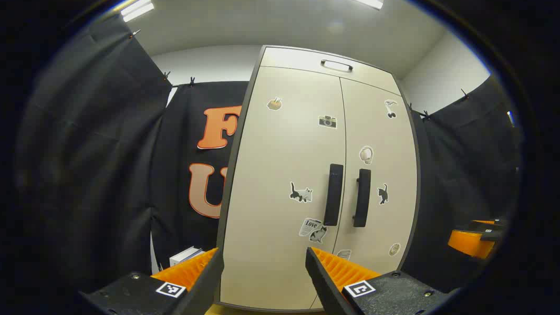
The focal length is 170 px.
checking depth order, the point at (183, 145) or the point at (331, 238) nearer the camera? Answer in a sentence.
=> The point at (183, 145) and the point at (331, 238) differ in depth, and the closer of them is the point at (331, 238).
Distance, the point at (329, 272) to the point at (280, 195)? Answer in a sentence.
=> The segment joining the point at (329, 272) and the point at (280, 195) has a length of 27.8 cm.
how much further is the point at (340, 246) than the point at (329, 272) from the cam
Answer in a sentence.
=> Subtracting the depth of the point at (329, 272) from that of the point at (340, 246) gives 24.5 cm.
